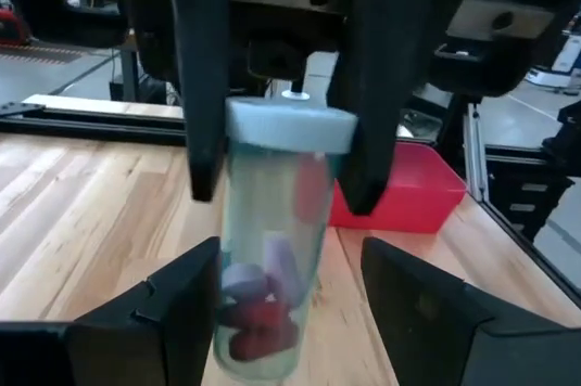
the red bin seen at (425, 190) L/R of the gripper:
Right
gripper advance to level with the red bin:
28.0cm
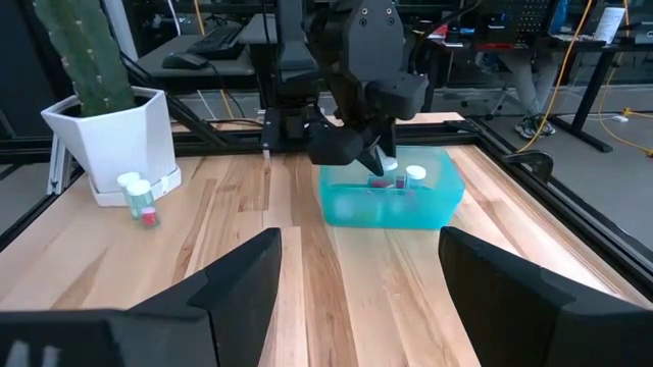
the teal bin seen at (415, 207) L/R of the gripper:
Right
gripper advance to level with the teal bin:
28.2cm
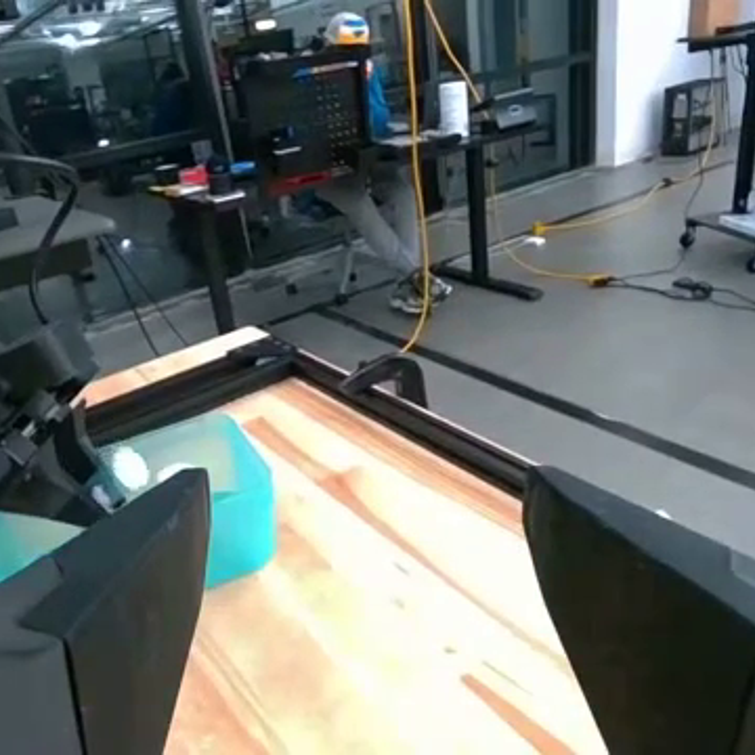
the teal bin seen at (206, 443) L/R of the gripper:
Left
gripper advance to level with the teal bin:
36.5cm
